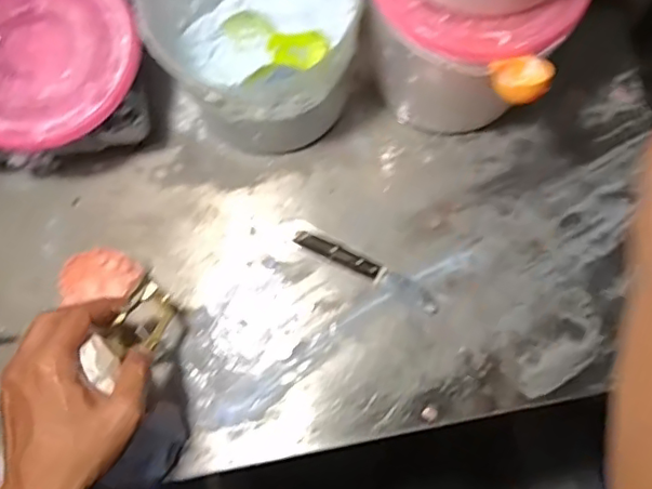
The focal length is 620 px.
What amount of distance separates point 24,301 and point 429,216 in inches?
14.56

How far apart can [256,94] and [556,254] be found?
29.8cm

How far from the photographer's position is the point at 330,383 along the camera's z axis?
0.533m

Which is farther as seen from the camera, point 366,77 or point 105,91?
point 366,77

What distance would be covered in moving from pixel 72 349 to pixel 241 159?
0.232 metres

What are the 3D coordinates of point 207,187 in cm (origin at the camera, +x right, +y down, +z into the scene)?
(-10.8, -5.2, 56.7)

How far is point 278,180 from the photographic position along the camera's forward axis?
568mm

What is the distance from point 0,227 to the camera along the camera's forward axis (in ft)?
1.844

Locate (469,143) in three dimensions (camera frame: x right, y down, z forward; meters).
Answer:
(0.135, -0.094, 0.569)

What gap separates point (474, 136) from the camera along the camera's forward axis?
56.9cm

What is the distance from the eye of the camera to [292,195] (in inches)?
22.33

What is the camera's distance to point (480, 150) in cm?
56.7

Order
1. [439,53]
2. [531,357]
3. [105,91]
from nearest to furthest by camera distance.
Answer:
1. [439,53]
2. [105,91]
3. [531,357]

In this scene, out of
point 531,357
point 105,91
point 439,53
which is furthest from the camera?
point 531,357

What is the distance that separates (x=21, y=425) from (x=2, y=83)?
0.258m

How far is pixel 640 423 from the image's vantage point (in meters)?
0.359

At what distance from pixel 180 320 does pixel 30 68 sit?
0.233 metres

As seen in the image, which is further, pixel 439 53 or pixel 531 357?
pixel 531 357

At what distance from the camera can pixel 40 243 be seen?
1.838 feet

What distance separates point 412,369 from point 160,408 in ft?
0.703

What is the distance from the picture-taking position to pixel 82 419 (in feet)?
1.296

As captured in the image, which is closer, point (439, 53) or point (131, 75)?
point (439, 53)

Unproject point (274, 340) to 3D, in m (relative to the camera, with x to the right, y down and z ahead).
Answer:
(-0.045, 0.084, 0.541)
